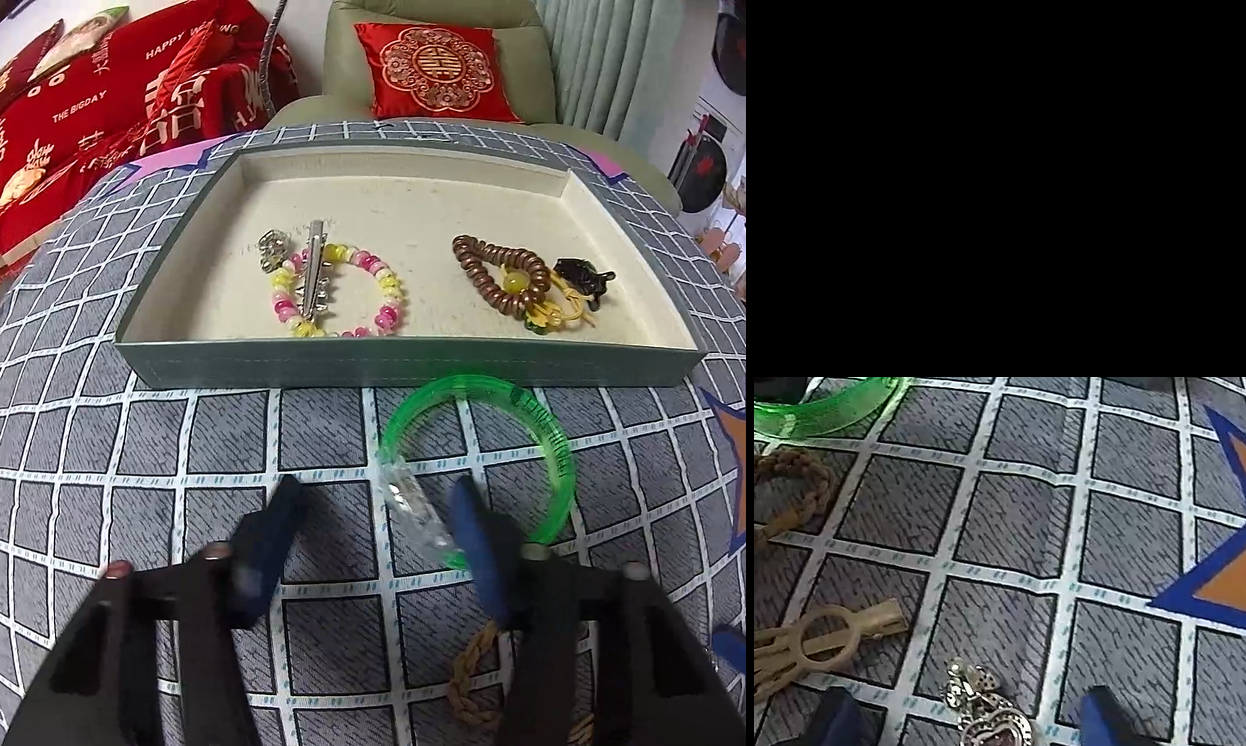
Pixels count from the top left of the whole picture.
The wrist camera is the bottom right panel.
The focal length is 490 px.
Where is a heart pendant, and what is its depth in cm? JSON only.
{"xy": [993, 732], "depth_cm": 12.0}
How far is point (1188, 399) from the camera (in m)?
0.189
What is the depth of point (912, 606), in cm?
14.1
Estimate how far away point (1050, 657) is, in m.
0.132
